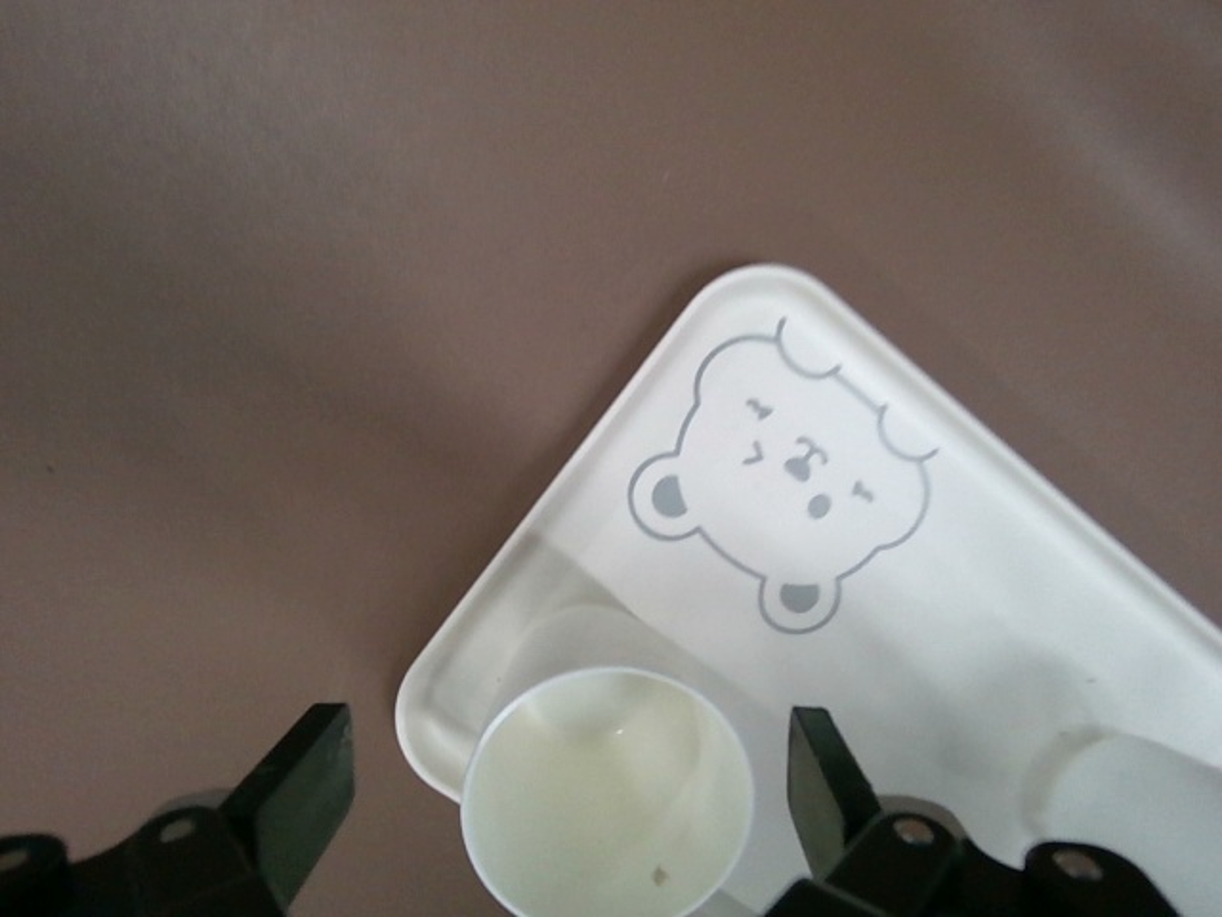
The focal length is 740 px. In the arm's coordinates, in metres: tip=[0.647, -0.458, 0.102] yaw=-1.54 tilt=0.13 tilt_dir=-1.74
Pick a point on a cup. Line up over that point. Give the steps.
Cup: at (596, 841)
Where the gripper would land: (558, 652)
Offset right in the picture: about 0.009 m
Offset up in the picture: about -0.057 m
Picture right, in the arm's axes = (cos(yaw), sin(yaw)) = (cos(-1.54), sin(-1.54)) = (0.031, -1.000)
Picture up, in the arm's axes = (-sin(yaw), cos(yaw)) = (1.000, 0.031)
Move = offset right * picture right + offset up * picture up = 0.009 * (0.031, -1.000) + (-0.057) * (1.000, 0.031) = (-0.057, -0.011) m
Target = tip + move = (0.647, -0.458) + (-0.057, -0.011) = (0.590, -0.469) m
Distance to move = sqrt((-0.057)^2 + (-0.011)^2) = 0.058 m
Already lined up (within 0.02 m)? 0.058 >= 0.02, so no
